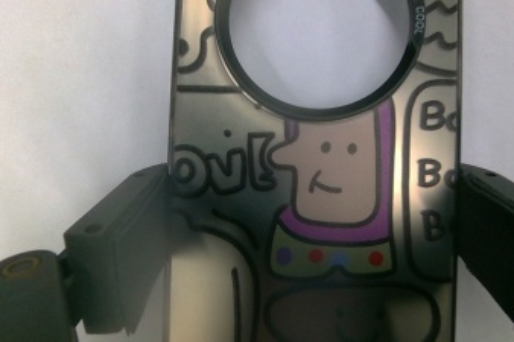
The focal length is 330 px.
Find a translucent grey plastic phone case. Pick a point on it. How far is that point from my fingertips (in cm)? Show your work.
Where the fingertips would meet: at (304, 178), depth ≈ 11.2 cm
Translucent grey plastic phone case: at (312, 260), depth ≈ 7.7 cm
Ahead = object depth − fingertip depth = 7.7 − 11.2 = -3.5 cm
Right of the fingertips ≈ -0.1 cm
Down from the fingertips ≈ 1.7 cm
Total distance = √(ahead² + right² + down²) = √((-3.5)² + (-0.1)² + 1.7²) = 3.9 cm
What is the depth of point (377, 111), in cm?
7.8
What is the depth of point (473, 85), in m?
0.098
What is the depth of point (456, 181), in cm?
7.8
